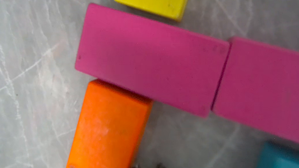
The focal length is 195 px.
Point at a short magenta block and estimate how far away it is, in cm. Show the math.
Pixel: (150, 61)
Endpoints: (80, 40), (219, 80)
Apparent span = sqrt((219 - 80)**2 + (80 - 40)**2) = 145 px
Physical span ~ 5.8 cm
Distance from the camera = focal length * physical span / apparent span = 195 * 5.8 / 145 = 7.8 cm
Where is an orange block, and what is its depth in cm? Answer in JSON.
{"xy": [102, 162], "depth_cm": 8.7}
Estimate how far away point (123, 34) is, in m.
0.079
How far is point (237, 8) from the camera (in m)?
0.082
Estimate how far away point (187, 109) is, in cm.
7.5
